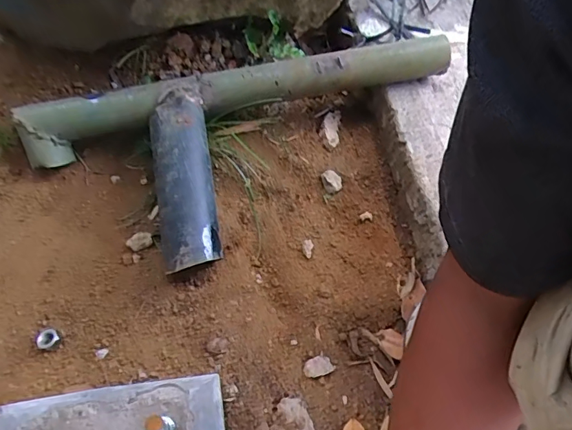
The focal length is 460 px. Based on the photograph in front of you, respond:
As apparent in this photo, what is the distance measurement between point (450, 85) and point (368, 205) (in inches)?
8.87

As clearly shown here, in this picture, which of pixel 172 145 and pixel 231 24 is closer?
pixel 172 145

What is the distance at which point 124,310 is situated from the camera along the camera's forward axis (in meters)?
0.57

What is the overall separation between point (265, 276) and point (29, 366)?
290 millimetres

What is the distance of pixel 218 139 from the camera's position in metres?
0.67

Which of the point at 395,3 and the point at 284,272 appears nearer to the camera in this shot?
the point at 284,272

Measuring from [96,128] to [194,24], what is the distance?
19.6 centimetres

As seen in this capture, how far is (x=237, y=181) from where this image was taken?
0.65m

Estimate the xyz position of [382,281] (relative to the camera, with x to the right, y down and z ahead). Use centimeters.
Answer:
(12.9, 8.9, 61.1)

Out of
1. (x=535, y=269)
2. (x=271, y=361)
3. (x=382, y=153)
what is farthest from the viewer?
(x=382, y=153)

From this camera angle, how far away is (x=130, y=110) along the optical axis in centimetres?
62.3

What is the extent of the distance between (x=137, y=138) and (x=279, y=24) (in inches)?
10.73

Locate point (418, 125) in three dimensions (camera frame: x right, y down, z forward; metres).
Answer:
(0.186, -0.125, 0.637)

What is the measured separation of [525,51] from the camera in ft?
0.62

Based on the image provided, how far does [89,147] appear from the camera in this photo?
0.65 metres

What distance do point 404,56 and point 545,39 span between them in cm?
48.3

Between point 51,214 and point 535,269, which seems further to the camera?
point 51,214

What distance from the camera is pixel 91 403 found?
0.45 meters

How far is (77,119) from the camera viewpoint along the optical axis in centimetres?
62.0

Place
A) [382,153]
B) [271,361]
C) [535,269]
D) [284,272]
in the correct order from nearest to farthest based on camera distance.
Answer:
[535,269]
[271,361]
[284,272]
[382,153]

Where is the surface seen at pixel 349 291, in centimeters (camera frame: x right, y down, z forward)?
(8.5, 10.1, 60.4)

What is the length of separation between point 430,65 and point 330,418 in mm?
483

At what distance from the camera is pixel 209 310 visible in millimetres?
571
